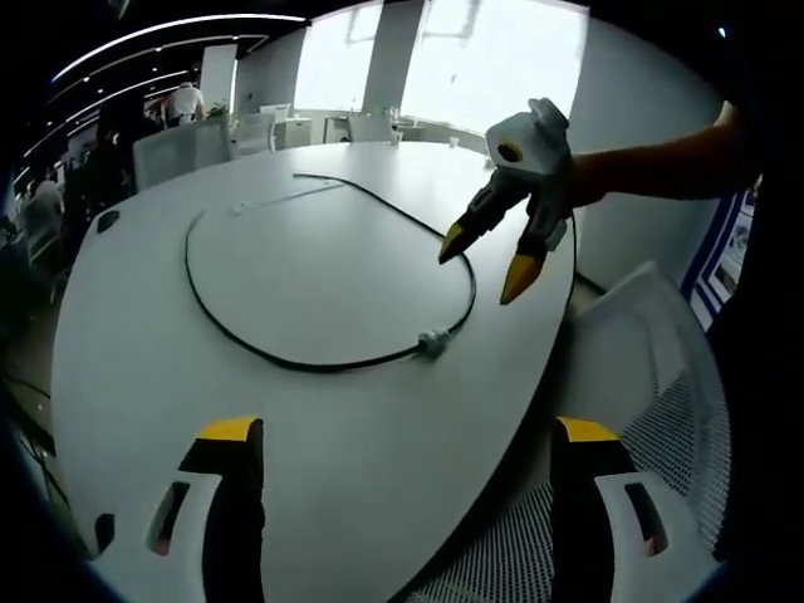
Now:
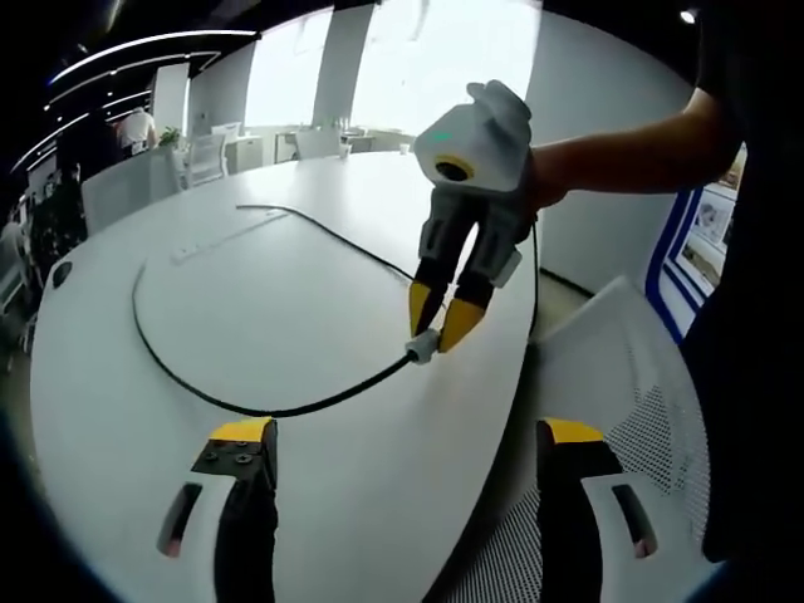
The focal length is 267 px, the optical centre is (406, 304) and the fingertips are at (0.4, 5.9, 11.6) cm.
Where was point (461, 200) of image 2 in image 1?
[507, 180]
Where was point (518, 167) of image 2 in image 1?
[555, 160]
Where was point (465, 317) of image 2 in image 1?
[526, 269]
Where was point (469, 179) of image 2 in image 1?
[519, 161]
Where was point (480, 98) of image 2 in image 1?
[535, 109]
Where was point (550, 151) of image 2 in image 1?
[587, 158]
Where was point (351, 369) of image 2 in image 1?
[396, 331]
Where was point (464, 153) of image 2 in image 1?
[518, 142]
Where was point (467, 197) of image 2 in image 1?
[511, 179]
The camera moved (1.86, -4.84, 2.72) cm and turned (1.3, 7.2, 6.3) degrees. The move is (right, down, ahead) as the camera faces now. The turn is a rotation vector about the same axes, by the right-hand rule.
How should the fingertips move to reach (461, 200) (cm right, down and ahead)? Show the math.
Match in image 1: (507, 180)
Lens distortion: too large to triangulate
Estimated depth ≈ 20.0 cm
Right of the camera ≈ 4.5 cm
Down from the camera ≈ -8.4 cm
From the fingertips = (right, down, depth) - fingertips = (4.5, -8.4, 20.0) - (0.4, 5.9, 11.6) = (4.1, -14.3, 8.4) cm
Between the fingers? no
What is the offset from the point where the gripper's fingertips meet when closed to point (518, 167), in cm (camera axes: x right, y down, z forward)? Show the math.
Match in image 1: (555, 160)
Lens distortion: too large to triangulate
Estimated depth ≈ 14.8 cm
Right of the camera ≈ 7.4 cm
Down from the camera ≈ -9.0 cm
From the fingertips = (right, down, depth) - fingertips = (7.4, -9.0, 14.8) - (0.4, 5.9, 11.6) = (7.0, -14.9, 3.2) cm
Between the fingers? no
